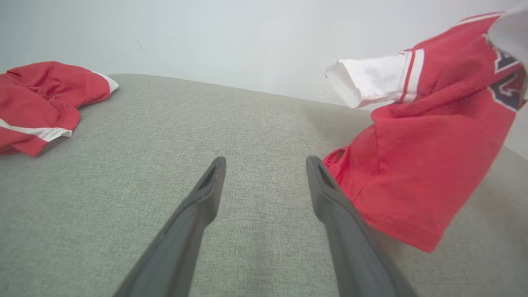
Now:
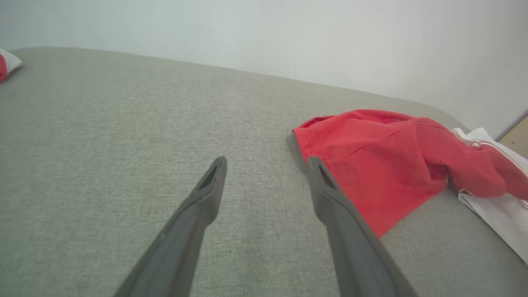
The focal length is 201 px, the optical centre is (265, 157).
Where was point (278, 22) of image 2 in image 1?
[323, 53]
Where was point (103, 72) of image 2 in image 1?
[181, 96]
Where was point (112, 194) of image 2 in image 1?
hidden
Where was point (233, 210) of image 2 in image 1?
[298, 216]
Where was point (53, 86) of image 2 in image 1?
[146, 105]
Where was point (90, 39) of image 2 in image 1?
[161, 68]
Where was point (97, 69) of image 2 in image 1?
[177, 93]
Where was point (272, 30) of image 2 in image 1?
[317, 60]
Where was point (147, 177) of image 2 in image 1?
[226, 181]
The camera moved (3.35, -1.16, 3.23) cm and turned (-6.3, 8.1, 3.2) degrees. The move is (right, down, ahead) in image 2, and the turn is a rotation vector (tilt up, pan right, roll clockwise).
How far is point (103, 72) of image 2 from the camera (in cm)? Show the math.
Same point in image 1: (181, 96)
Lens distortion: too large to triangulate
Depth by eye ≈ 27.7 cm
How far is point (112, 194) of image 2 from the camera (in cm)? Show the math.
Same point in image 1: hidden, so can't triangulate
Depth by eye ≈ 15.6 cm
